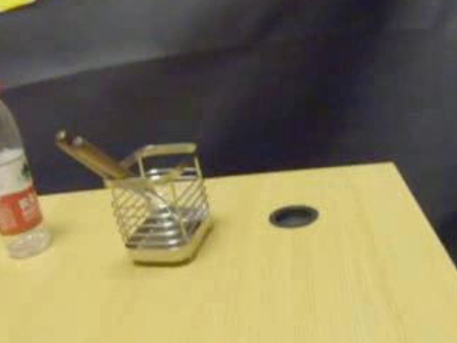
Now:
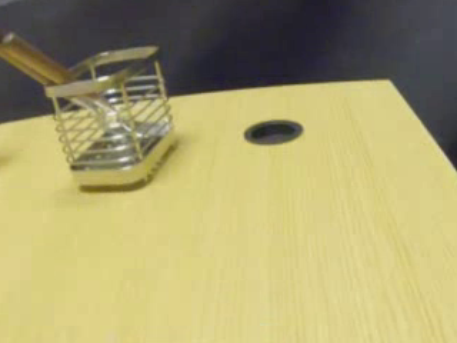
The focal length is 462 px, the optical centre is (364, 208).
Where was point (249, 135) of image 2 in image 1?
[273, 218]
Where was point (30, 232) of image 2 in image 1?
[91, 298]
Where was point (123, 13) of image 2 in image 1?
[153, 96]
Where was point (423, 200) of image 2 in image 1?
[416, 275]
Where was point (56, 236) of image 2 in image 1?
[115, 302]
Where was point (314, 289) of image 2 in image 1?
out of view
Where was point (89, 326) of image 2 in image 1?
out of view
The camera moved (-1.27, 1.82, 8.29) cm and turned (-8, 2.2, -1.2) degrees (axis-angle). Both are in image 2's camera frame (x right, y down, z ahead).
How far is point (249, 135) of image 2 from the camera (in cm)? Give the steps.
In image 1: (273, 218)
Lens distortion: too large to triangulate
Depth ≈ 44.3 cm
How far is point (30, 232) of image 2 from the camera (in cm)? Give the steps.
In image 1: (91, 298)
Lens distortion: too large to triangulate
Depth ≈ 29.6 cm
